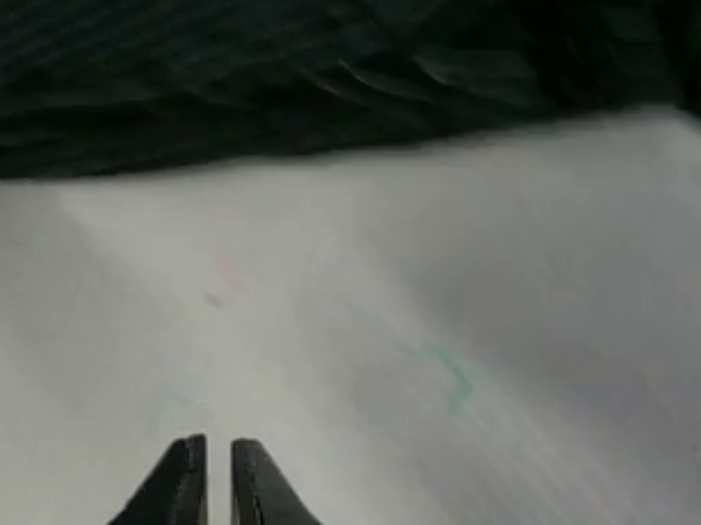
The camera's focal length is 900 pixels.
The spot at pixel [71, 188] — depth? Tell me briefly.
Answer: The camera is 25.6 centimeters from the spot at pixel [71, 188].
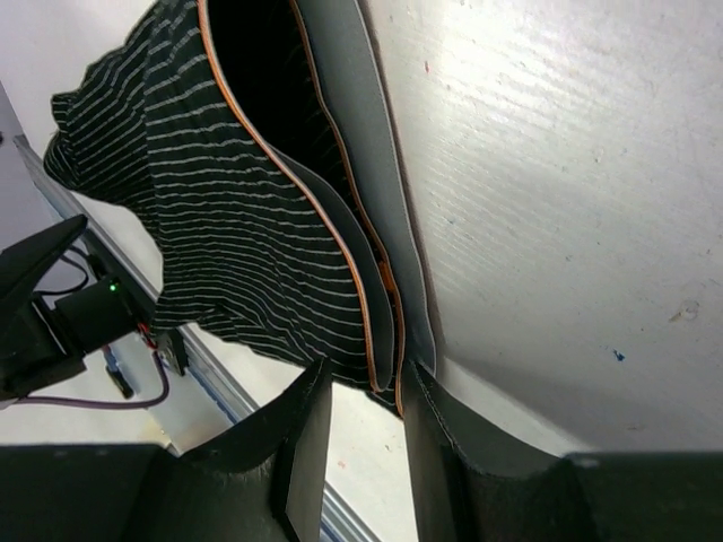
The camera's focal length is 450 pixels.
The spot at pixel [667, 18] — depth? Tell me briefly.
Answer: The camera is 7.3 centimeters from the spot at pixel [667, 18].
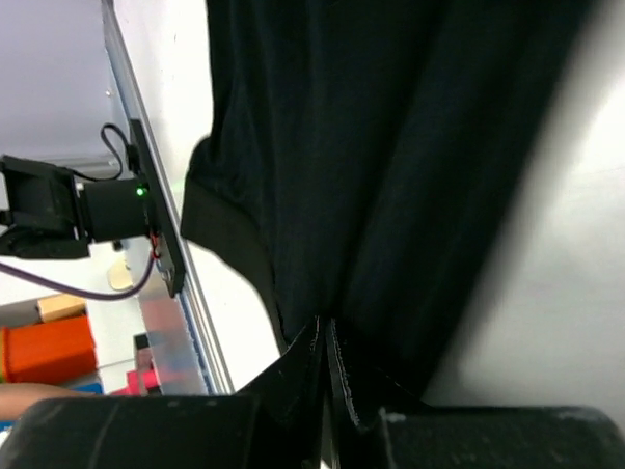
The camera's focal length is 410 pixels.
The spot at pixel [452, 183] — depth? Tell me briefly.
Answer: The camera is 9.3 centimeters from the spot at pixel [452, 183].
